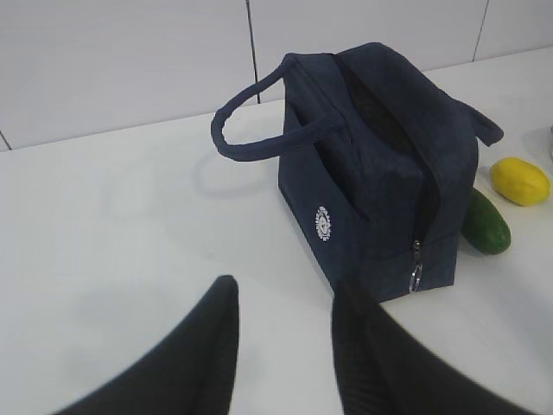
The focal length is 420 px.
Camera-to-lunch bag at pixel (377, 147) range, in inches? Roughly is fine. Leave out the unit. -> 13
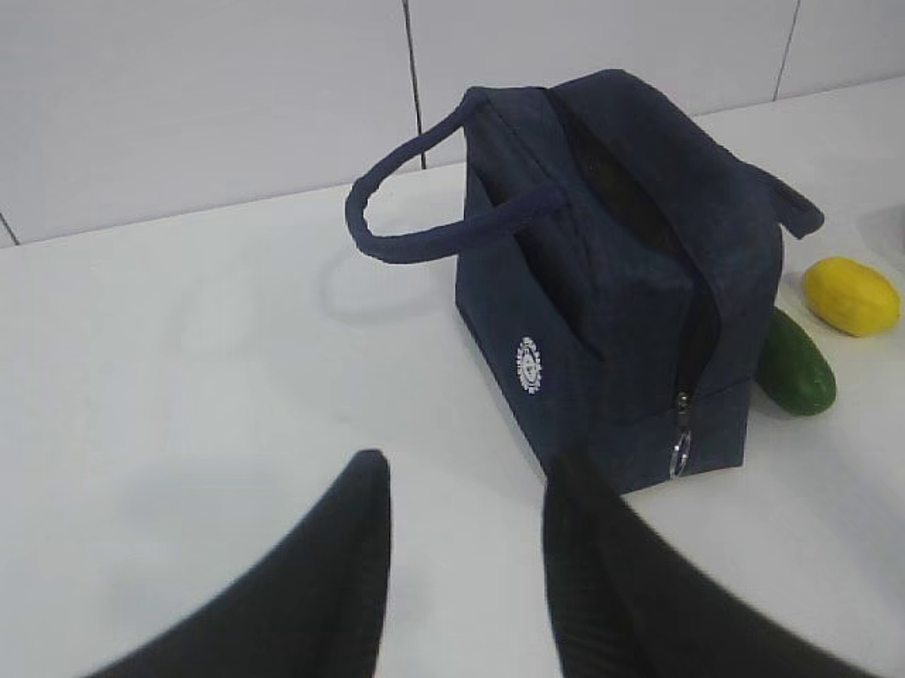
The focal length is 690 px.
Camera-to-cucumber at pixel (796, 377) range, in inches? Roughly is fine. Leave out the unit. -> 18
